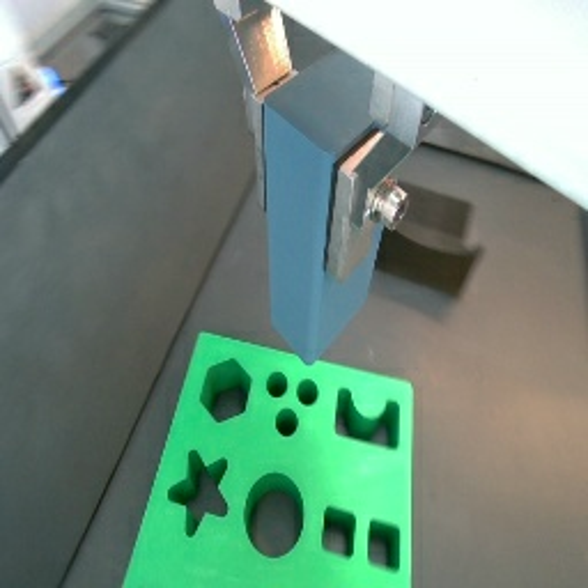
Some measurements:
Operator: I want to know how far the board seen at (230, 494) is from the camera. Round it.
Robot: ~32 centimetres
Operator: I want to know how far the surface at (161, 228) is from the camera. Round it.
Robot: ~45 centimetres
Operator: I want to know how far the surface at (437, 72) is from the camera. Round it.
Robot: ~7 centimetres
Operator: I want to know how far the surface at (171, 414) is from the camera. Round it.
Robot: ~41 centimetres
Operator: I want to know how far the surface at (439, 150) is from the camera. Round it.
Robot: ~61 centimetres
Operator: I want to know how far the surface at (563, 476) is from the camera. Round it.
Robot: ~37 centimetres
